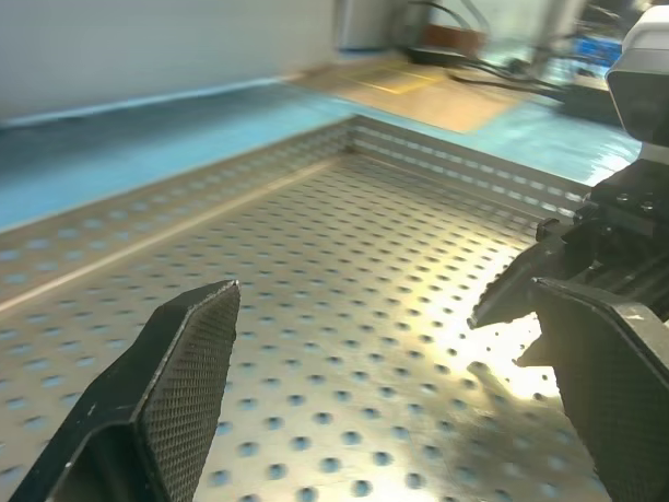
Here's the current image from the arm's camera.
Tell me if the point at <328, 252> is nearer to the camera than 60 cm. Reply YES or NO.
YES.
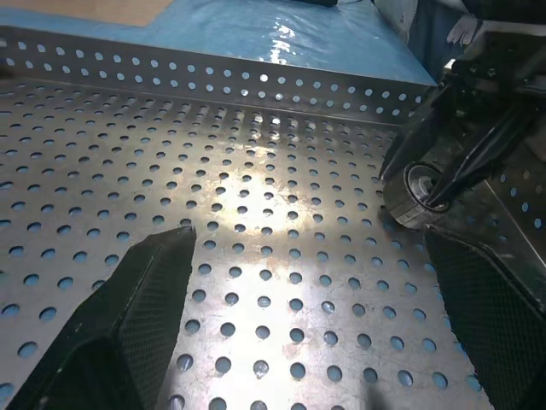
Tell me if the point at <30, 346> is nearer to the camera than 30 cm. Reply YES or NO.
YES.
